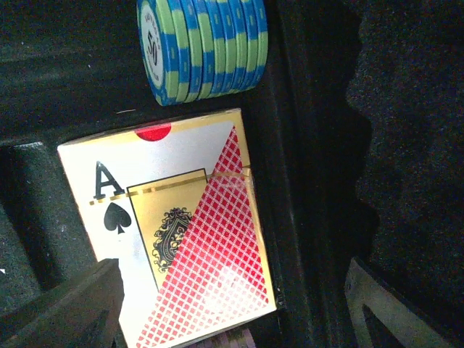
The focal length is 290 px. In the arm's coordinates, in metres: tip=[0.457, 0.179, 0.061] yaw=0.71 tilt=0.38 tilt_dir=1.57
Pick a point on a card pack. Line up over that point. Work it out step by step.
Card pack: at (182, 232)
Where the gripper would land: (222, 248)
Error right in the image: about -0.016 m
Error up in the image: about 0.009 m
Image right, in the arm's axes = (cos(yaw), sin(yaw)) = (cos(0.71), sin(0.71)) = (0.758, 0.652)
Image up, in the arm's axes = (-sin(yaw), cos(yaw)) = (-0.652, 0.758)
Move = error right * image right + error up * image up = -0.016 * (0.758, 0.652) + 0.009 * (-0.652, 0.758) = (-0.018, -0.004) m
Goal = tip + move = (0.457, 0.179) + (-0.018, -0.004) = (0.439, 0.175) m
Distance to move = sqrt((-0.018)^2 + (-0.004)^2) = 0.018 m
Lined up before moving (within 0.02 m)? 0.018 < 0.02, so yes
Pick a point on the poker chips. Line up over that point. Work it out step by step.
Poker chips: at (204, 47)
Where the gripper would land: (222, 248)
Error right in the image: about -0.010 m
Error up in the image: about 0.072 m
Image right, in the arm's axes = (cos(yaw), sin(yaw)) = (cos(0.71), sin(0.71)) = (0.758, 0.652)
Image up, in the arm's axes = (-sin(yaw), cos(yaw)) = (-0.652, 0.758)
Move = error right * image right + error up * image up = -0.010 * (0.758, 0.652) + 0.072 * (-0.652, 0.758) = (-0.055, 0.048) m
Goal = tip + move = (0.457, 0.179) + (-0.055, 0.048) = (0.402, 0.227) m
Distance to move = sqrt((-0.055)^2 + 0.048^2) = 0.073 m
Lined up before moving (within 0.02 m)? 0.073 >= 0.02, so no
